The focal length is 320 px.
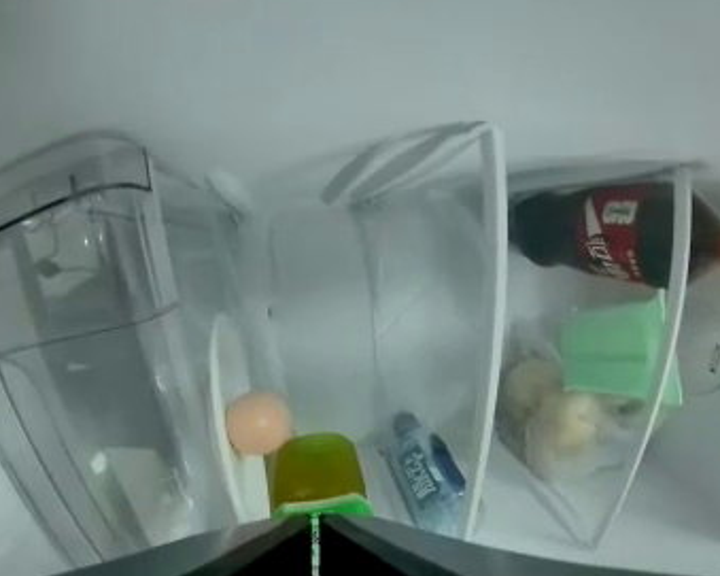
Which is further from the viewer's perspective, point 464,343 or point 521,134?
point 464,343

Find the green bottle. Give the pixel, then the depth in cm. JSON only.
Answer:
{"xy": [315, 470], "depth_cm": 32.7}

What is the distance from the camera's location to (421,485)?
13.46 inches

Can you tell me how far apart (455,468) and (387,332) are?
0.685 ft

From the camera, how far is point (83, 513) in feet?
0.37

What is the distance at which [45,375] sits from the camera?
102mm

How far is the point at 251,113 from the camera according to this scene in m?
0.12

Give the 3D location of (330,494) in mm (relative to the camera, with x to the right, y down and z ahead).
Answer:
(-27, 213, 286)

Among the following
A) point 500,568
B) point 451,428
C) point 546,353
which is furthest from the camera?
point 451,428

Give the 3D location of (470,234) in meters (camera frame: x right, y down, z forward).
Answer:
(0.160, -0.080, 0.469)

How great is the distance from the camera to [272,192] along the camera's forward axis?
0.974ft

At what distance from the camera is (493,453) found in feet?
1.49

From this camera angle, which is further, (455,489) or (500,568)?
(455,489)

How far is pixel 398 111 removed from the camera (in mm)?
146

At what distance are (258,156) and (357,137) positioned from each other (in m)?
0.06

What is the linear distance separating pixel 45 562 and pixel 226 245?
0.35m

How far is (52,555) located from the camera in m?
0.11

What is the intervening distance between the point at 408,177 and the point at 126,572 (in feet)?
1.02
